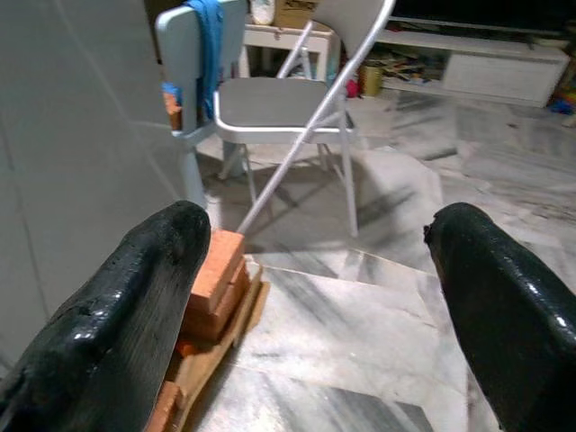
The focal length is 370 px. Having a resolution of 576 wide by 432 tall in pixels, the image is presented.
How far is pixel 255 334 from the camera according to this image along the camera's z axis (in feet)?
3.023

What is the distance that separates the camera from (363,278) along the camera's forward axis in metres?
1.055

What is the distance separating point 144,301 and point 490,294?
0.067 metres

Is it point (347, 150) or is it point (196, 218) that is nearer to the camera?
point (196, 218)

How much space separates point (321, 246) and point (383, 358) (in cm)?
38.6

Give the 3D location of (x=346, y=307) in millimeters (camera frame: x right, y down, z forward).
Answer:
(157, 262, 983)

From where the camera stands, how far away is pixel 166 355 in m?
0.079

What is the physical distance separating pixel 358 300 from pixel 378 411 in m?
0.282

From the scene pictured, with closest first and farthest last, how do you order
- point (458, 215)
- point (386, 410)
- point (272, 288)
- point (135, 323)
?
1. point (135, 323)
2. point (458, 215)
3. point (386, 410)
4. point (272, 288)

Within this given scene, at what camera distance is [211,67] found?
1.015 m

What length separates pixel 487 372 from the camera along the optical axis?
77 millimetres

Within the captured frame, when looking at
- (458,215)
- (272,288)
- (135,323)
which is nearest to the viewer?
(135,323)

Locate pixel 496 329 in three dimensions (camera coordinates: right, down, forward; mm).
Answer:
(42, 24, 73)

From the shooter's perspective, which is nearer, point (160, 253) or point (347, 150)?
point (160, 253)

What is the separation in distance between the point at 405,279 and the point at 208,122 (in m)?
0.765

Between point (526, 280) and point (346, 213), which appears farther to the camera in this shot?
point (346, 213)

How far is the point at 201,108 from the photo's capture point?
1.110 metres

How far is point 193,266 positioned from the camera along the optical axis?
0.306 ft

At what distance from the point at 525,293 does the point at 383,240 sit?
3.747 feet

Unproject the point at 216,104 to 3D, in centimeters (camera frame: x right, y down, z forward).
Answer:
(-19.5, -28.9, 100.9)

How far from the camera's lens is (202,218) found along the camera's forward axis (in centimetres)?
10.1

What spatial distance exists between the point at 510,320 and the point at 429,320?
0.985 metres

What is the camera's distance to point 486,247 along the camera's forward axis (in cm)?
7.6
